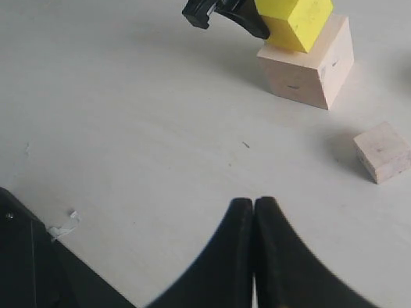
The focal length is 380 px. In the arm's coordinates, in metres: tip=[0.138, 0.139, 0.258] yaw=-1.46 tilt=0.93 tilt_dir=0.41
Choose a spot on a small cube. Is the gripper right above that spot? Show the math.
Small cube: pixel (383, 151)
Where the gripper would land: (354, 304)
Error right in the picture ≈ 0.047 m
Error up in the picture ≈ 0.132 m
Picture right, in the arm's axes = (cos(yaw), sin(yaw)) = (cos(-1.46), sin(-1.46)) = (0.111, -0.994)
Picture up, in the arm's axes = (-sin(yaw), cos(yaw)) = (0.994, 0.111)
Move = error right × picture right + error up × picture up = 0.047 × (0.111, -0.994) + 0.132 × (0.994, 0.111) = (0.136, -0.032) m
New position = tip + move = (0.138, 0.139) + (0.136, -0.032) = (0.274, 0.107) m
Length of the move = √(0.136² + (-0.032)²) = 0.140 m
Lined up (within 0.02 m)? 0.140 ≥ 0.02, so no
